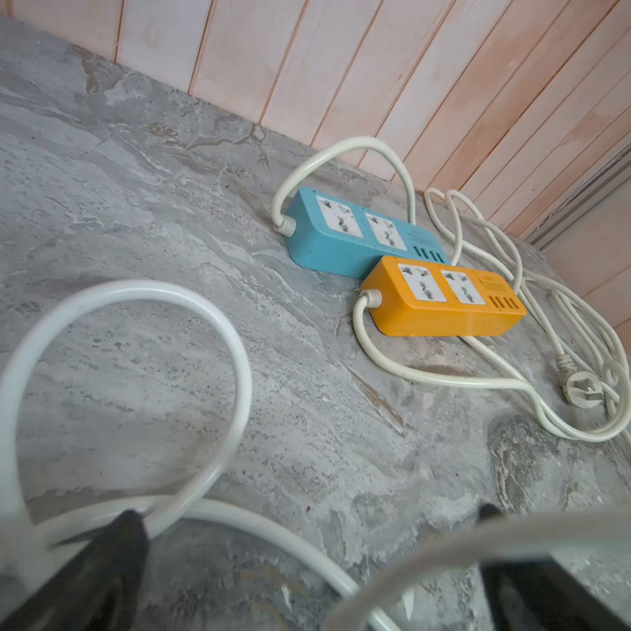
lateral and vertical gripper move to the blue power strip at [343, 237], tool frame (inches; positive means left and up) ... -0.9, 1.0
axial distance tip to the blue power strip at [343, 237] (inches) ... 7.3
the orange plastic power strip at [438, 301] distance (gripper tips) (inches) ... 7.9
